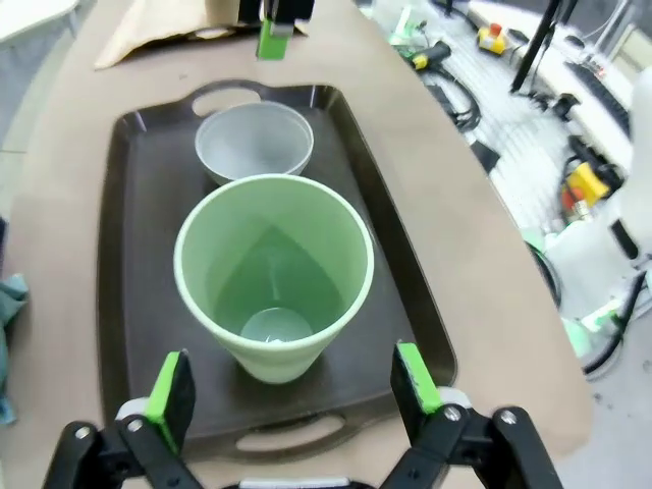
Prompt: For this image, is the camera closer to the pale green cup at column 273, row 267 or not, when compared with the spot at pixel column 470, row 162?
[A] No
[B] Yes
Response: [B] Yes

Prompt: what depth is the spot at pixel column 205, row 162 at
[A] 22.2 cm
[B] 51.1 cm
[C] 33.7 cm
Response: [C] 33.7 cm

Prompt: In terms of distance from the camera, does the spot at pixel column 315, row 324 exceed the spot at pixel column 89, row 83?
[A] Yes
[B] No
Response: [B] No

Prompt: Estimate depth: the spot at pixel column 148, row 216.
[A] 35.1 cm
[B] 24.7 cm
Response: [A] 35.1 cm

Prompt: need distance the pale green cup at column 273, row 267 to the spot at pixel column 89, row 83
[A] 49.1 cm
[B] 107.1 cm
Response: [A] 49.1 cm

